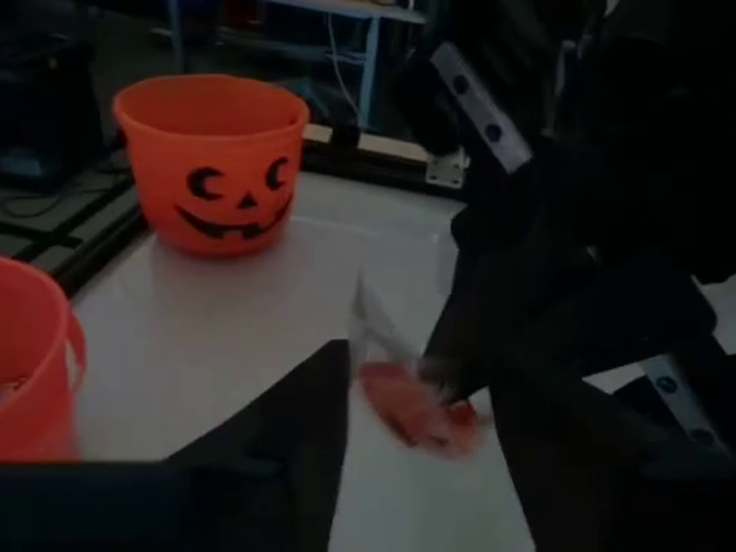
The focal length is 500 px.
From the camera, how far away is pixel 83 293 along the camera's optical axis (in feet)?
1.42

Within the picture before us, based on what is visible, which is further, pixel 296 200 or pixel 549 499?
pixel 296 200

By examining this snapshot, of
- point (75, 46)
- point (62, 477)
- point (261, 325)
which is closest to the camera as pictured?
point (62, 477)

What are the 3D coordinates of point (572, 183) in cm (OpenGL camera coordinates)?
(6.0, 2.7, -14.3)

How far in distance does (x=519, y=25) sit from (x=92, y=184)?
2.44 m

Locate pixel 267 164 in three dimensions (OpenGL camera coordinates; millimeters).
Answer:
(-88, 98, -440)

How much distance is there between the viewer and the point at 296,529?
63 mm

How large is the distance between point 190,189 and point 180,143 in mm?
43

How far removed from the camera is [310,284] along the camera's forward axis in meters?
0.48

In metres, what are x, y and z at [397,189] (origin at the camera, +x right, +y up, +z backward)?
(0.041, 0.117, -0.673)

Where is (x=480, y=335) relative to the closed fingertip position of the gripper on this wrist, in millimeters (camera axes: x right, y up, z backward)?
(16, 5, -17)

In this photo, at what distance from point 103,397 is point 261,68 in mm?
3279

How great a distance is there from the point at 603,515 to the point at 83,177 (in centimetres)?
259.6

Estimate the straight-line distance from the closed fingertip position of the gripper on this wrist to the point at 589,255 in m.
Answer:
0.07

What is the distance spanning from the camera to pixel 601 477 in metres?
0.06

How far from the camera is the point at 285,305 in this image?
45.2 centimetres

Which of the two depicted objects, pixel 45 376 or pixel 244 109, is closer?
pixel 45 376

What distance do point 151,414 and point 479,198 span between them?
285mm

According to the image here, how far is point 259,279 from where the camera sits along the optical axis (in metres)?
0.48

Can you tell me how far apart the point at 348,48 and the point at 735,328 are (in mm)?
2866

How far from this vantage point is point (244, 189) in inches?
17.39

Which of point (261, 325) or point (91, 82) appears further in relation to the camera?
point (91, 82)

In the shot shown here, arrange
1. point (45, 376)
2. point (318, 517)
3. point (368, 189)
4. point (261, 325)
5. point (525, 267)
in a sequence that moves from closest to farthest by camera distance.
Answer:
point (318, 517) < point (525, 267) < point (45, 376) < point (261, 325) < point (368, 189)

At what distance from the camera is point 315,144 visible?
720mm

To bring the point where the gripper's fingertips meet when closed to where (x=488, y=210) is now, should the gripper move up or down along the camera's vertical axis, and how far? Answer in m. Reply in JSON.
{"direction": "up", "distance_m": 0.042}

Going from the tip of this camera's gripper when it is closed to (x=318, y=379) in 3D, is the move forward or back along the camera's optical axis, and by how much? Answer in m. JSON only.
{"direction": "back", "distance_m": 0.026}

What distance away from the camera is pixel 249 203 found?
1.489 ft
